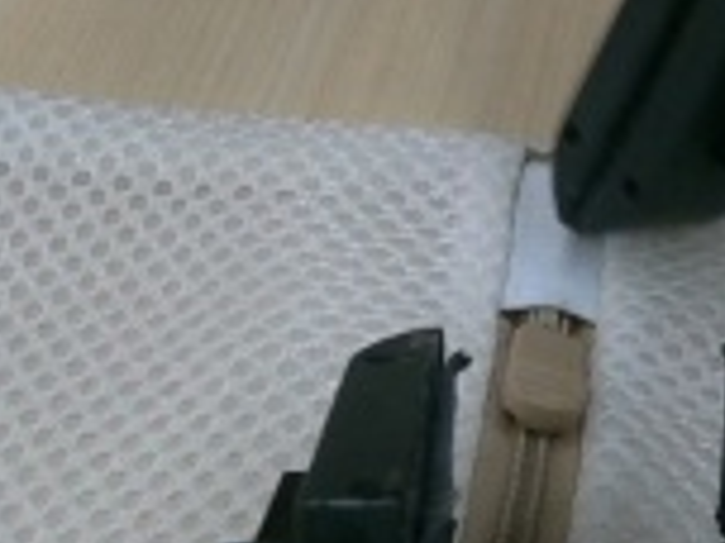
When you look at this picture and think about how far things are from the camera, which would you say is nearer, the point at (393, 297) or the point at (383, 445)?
The point at (383, 445)
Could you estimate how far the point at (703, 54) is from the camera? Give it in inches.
4.6 inches
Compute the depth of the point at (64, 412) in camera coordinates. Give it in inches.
5.4 inches
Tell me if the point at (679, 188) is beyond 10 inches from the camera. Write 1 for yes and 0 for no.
0
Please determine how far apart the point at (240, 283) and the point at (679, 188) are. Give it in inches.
2.4 inches
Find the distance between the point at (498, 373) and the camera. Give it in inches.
5.4 inches
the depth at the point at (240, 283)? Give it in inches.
5.7 inches
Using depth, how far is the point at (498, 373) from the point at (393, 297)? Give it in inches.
0.7 inches
